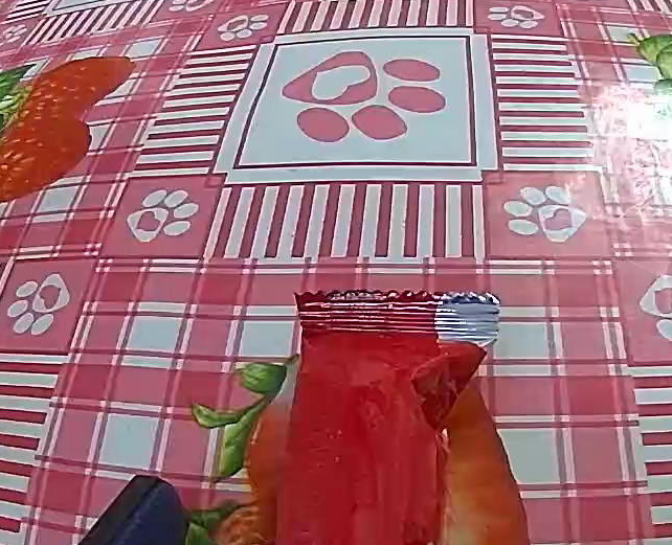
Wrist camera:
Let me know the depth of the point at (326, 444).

10.1 cm.

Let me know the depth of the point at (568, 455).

11.0 cm.

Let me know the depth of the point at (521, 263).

13.9 cm.

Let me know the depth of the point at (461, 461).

11.3 cm.

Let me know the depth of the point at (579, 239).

14.1 cm.

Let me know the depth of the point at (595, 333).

12.5 cm.

